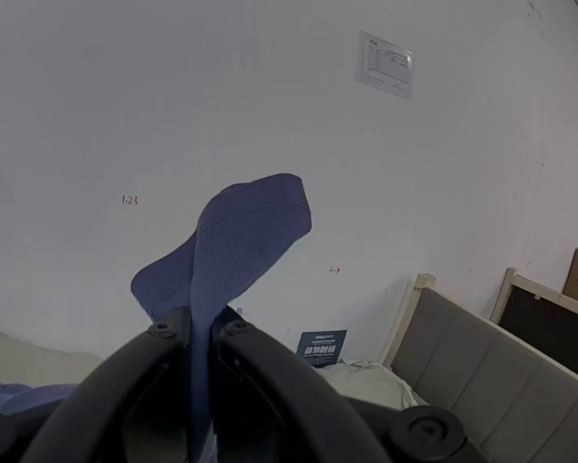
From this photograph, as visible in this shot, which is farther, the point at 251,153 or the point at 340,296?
the point at 340,296

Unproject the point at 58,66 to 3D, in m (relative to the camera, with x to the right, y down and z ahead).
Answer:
(-0.529, -0.379, 0.501)

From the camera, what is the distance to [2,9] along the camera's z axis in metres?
0.379

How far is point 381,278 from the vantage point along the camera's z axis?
1.031 metres

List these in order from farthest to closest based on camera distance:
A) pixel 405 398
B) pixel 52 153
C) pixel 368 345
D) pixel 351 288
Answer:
pixel 368 345 → pixel 351 288 → pixel 405 398 → pixel 52 153

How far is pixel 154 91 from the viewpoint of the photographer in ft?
2.016

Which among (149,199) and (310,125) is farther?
(310,125)

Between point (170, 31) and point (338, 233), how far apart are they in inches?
28.18

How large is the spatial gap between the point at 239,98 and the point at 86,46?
40.7 centimetres

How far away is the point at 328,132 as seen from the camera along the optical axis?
81.5cm

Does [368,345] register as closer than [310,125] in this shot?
No

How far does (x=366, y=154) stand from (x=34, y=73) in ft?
3.051

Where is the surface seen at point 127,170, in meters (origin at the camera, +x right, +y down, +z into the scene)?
(-0.378, -0.137, 0.643)

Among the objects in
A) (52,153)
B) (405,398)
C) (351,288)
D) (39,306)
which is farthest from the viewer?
(351,288)

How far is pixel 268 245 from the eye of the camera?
12.3 cm

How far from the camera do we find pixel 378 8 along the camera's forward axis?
782 millimetres

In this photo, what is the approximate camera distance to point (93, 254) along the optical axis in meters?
0.663

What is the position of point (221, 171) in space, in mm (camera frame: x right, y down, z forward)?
(-165, -147, 731)

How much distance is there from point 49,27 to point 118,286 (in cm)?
69.9

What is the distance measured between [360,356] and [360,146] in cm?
74.6

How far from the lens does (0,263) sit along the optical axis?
1.854ft

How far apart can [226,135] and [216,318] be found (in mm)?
673

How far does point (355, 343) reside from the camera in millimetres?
1077
